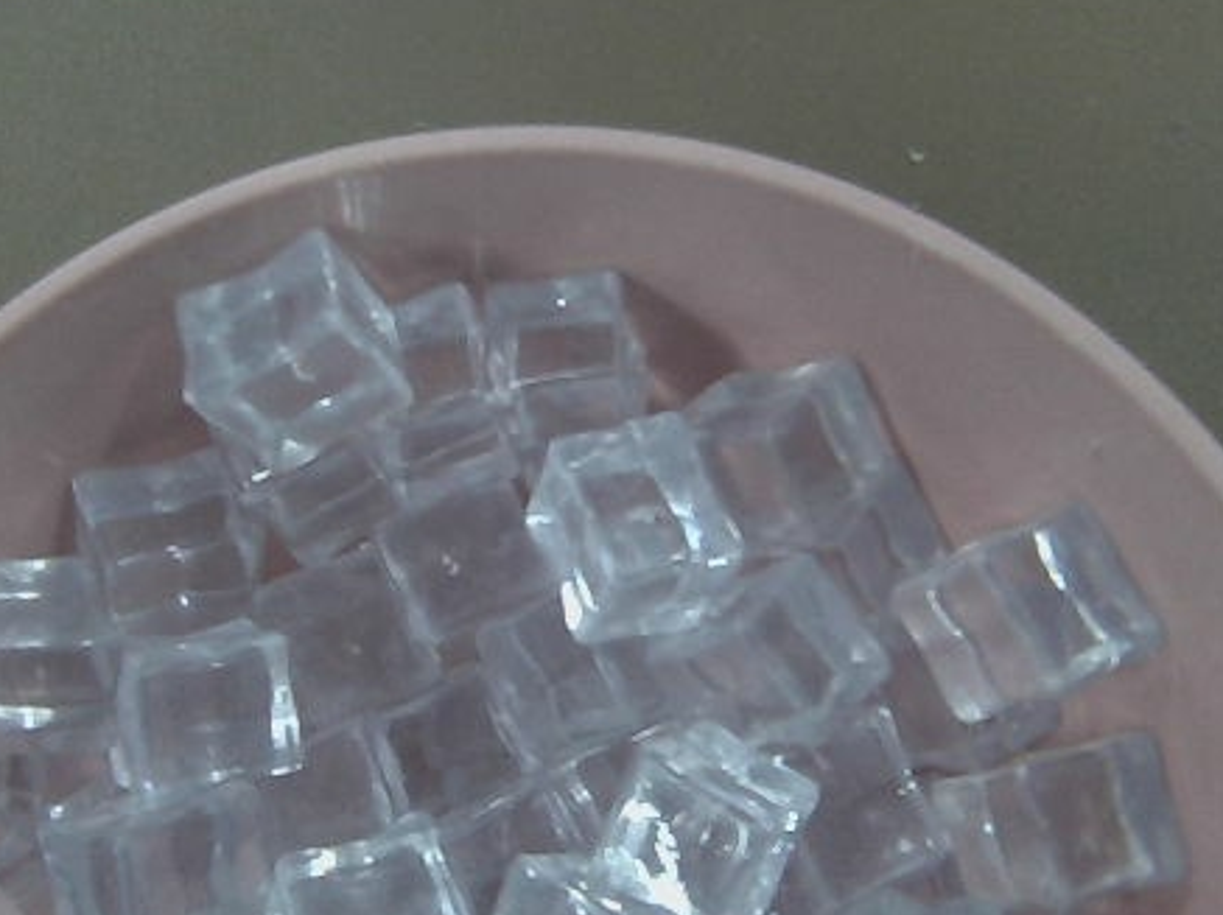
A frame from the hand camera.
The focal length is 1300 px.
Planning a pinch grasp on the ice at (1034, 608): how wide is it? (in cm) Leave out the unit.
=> 2.8
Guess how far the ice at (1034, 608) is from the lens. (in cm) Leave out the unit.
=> 17.0
